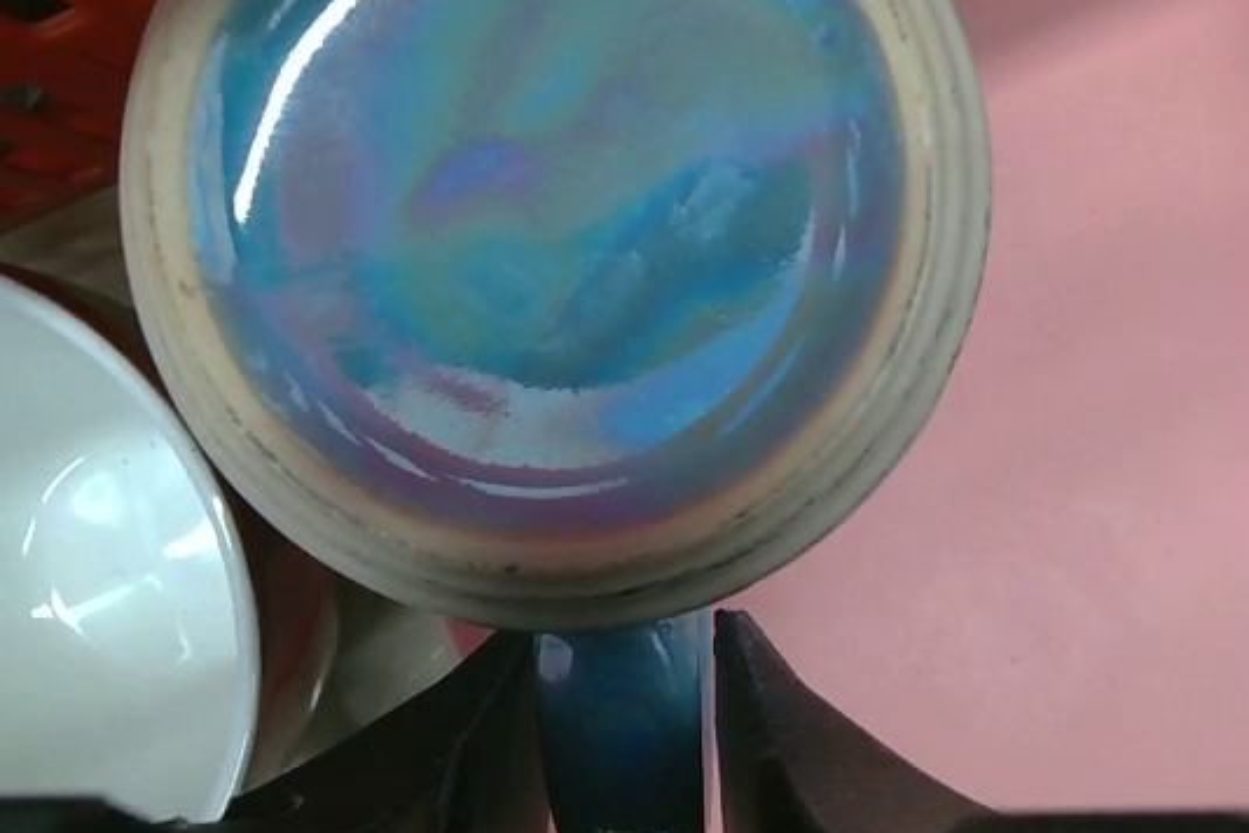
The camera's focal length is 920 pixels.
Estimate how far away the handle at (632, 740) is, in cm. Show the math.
Physical size ≈ 2.0 cm
Edges: (541, 740), (712, 740)
Size in pixels = 712 - 541 = 171 px
Distance = focal length * physical size / size in pixels = 920 * 2.0 / 171 = 10.8 cm
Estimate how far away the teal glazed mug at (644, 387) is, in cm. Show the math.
Physical size ≈ 7.1 cm
Edges: (171, 387), (941, 387)
Size in pixels = 941 - 171 = 770 px
Distance = focal length * physical size / size in pixels = 920 * 7.1 / 770 = 8.5 cm
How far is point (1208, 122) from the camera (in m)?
0.187
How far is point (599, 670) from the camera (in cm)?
10.5
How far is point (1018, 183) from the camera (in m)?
0.190
